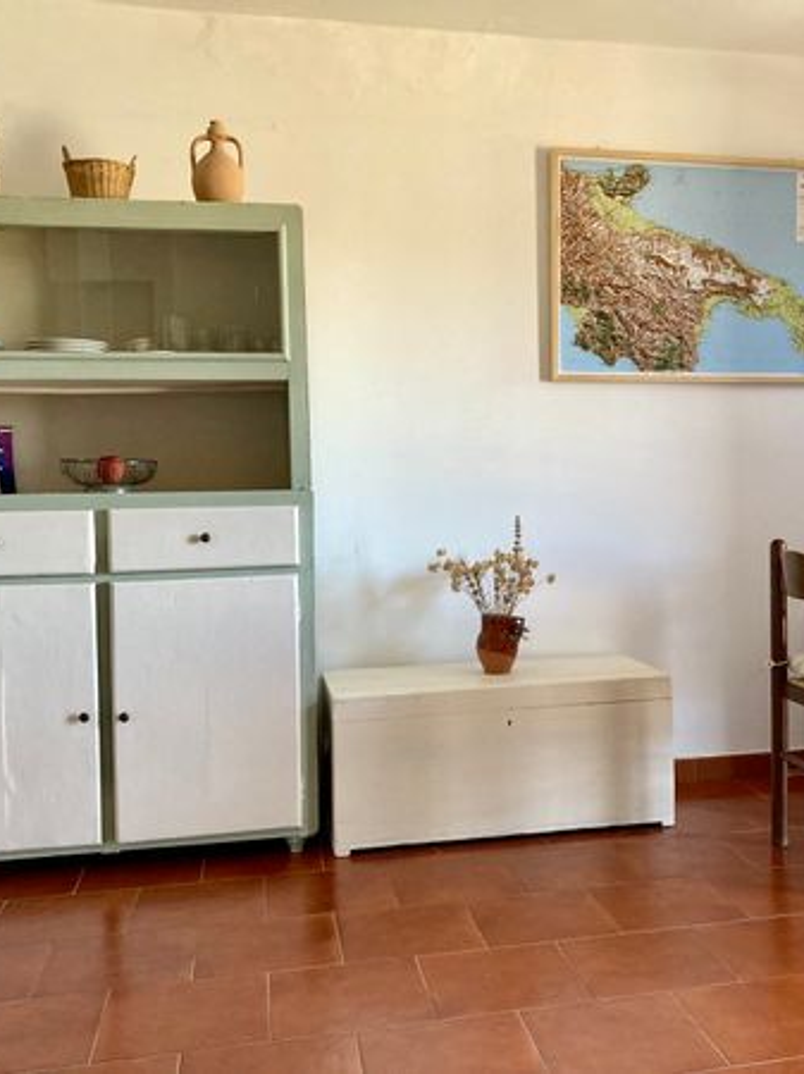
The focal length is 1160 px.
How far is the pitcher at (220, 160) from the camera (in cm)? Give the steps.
Opposite edges: (217, 119), (216, 203)
Actual size ≈ 22.7 cm
Apparent size = √((217 - 216)² + (203 - 119)²) = 84 px
Depth = focal length · actual size / apparent size = 1160 · 22.7 / 84 = 313.5 cm
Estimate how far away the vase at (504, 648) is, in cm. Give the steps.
Opposite edges: (501, 614), (501, 675)
Actual size ≈ 18.6 cm
Apparent size = 675 - 614 = 61 px
Depth = focal length · actual size / apparent size = 1160 · 18.6 / 61 = 353.7 cm
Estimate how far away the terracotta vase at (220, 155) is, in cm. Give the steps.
Opposite edges: (216, 119), (216, 202)
Actual size ≈ 22.7 cm
Apparent size = 202 - 119 = 83 px
Depth = focal length · actual size / apparent size = 1160 · 22.7 / 83 = 317.3 cm
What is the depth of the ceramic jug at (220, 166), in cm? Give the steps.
Opposite edges: (216, 118), (215, 202)
Actual size ≈ 22.7 cm
Apparent size = √((216 - 215)² + (202 - 118)²) = 84 px
Depth = focal length · actual size / apparent size = 1160 · 22.7 / 84 = 313.5 cm
